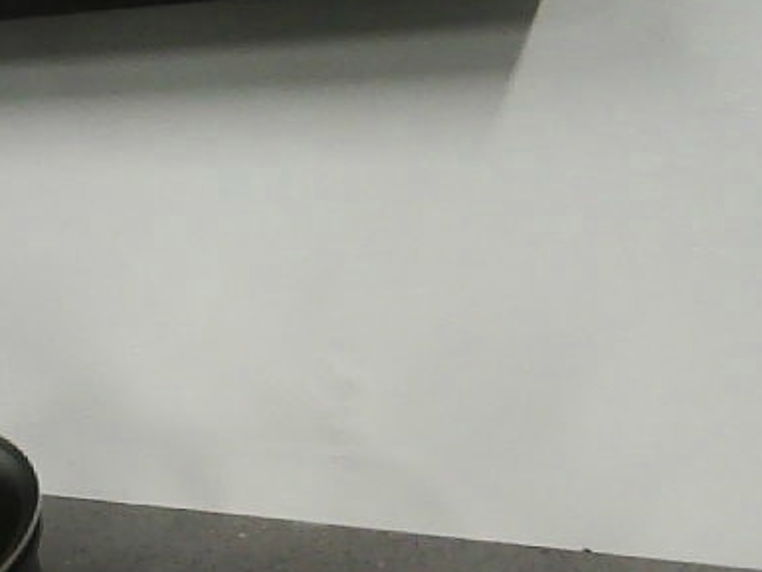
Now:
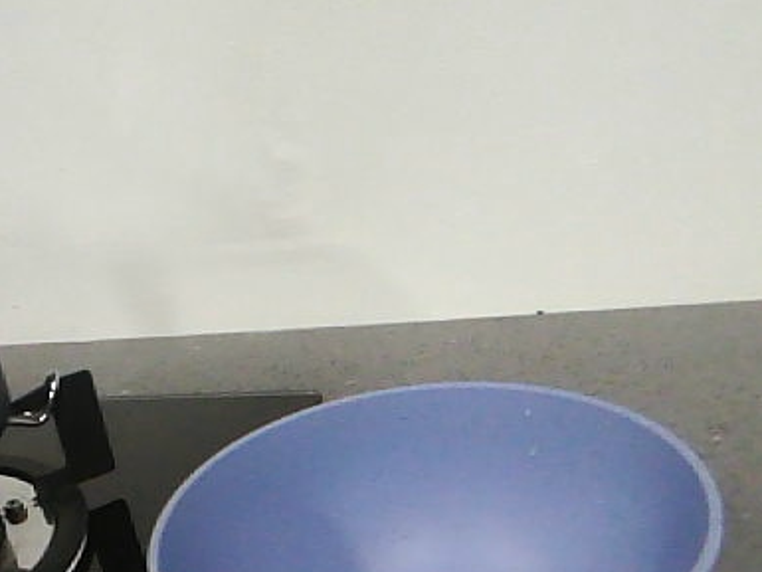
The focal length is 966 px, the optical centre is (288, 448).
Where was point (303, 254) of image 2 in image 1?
[356, 456]
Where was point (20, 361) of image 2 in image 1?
[71, 523]
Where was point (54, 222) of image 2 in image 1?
[116, 394]
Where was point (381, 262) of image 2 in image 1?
[432, 475]
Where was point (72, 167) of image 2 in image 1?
[139, 349]
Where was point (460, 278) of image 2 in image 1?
[509, 500]
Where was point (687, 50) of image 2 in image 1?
[758, 336]
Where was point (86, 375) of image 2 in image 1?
out of view
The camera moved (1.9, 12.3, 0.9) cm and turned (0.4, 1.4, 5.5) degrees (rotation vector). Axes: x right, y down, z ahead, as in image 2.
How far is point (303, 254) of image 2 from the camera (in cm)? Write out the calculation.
Match in image 1: (356, 456)
Lens distortion: small
Without the rotation = (356, 456) rotated by (-0.4, -1.4, -5.5) degrees = (333, 457)
Parallax in y = 457 - 254 = 203 px
Pixels from centre = 457 - 448 = 9 px
Depth = (focal length * move down - pixels from centre * move ahead) / parallax = (966 * 12.3 - 9 * 0.9) / 203 = (11881.8 - 8.1) / 203 = 11873.7 / 203 = 58.5 cm
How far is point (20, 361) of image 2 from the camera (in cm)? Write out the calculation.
Match in image 1: (71, 523)
Lens distortion: small
Without the rotation = (71, 523) rotated by (-0.4, -1.4, -5.5) degrees = (55, 552)
Parallax in y = 552 - 361 = 191 px
Pixels from centre = 552 - 448 = 104 px
Depth = (focal length * move down - pixels from centre * move ahead) / parallax = (966 * 12.3 - 104 * 0.9) / 191 = (11881.8 - 93.6) / 191 = 11788.2 / 191 = 61.7 cm
